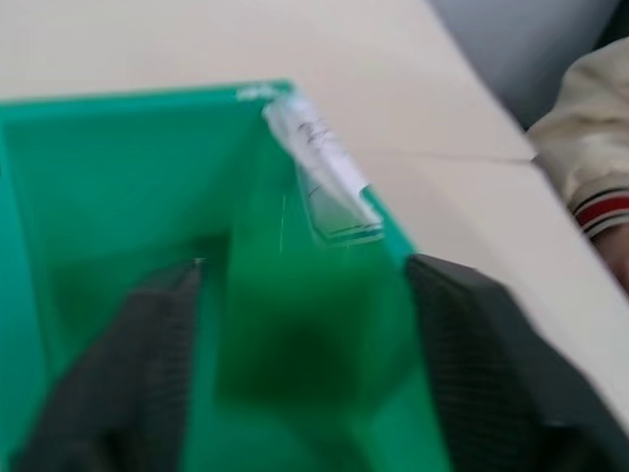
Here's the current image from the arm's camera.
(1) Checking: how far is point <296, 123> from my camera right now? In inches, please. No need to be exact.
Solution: approx. 7 inches
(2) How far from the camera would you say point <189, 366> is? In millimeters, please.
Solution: approx. 84 millimeters
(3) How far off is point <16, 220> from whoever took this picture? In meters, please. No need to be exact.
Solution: approx. 0.13 meters
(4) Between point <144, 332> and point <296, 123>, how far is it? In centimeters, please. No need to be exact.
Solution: approx. 13 centimeters
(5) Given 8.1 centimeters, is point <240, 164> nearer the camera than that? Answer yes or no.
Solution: no
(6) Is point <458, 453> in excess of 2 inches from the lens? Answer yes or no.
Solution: yes
